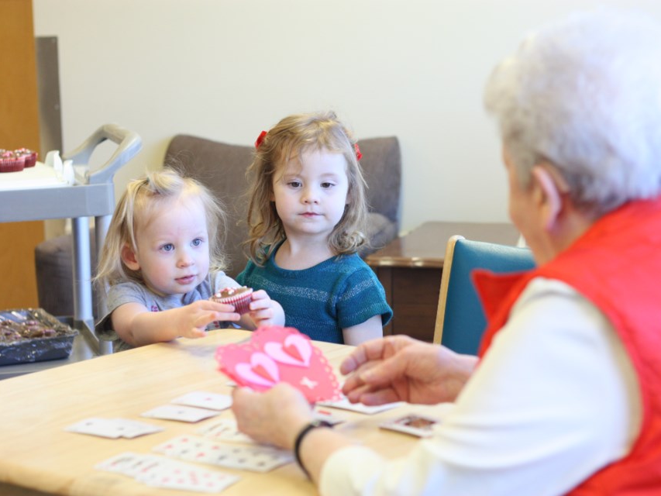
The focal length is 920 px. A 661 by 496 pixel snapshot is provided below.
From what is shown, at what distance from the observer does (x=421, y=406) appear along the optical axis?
1.38m

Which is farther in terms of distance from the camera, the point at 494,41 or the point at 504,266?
the point at 494,41

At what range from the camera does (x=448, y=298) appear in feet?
6.23

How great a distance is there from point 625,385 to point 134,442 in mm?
654

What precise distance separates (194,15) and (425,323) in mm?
2067

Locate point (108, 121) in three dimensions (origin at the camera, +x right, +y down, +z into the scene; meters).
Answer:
(-1.17, -0.66, 4.80)

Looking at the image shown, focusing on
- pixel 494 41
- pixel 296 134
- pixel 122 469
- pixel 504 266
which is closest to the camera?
pixel 122 469

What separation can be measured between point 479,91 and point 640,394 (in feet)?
11.0

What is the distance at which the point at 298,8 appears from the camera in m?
4.35

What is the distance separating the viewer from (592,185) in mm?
892

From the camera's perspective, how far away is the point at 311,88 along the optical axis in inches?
173

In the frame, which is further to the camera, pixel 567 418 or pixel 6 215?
pixel 6 215

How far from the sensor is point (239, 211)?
4.18 meters

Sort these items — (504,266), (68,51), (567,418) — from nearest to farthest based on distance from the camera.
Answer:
(567,418), (504,266), (68,51)

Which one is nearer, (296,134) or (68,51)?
(296,134)

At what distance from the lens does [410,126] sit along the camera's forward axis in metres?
4.23

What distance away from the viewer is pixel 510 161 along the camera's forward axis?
93 centimetres

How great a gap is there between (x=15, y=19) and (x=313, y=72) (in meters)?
2.17

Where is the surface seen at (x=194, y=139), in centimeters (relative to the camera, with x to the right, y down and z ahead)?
(-68, -54, 454)

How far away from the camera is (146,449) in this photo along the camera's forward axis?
118cm

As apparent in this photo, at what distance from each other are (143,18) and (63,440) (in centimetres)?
374

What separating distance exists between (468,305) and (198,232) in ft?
1.96

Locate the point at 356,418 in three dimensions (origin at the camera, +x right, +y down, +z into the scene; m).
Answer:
(0.04, 0.24, 1.31)
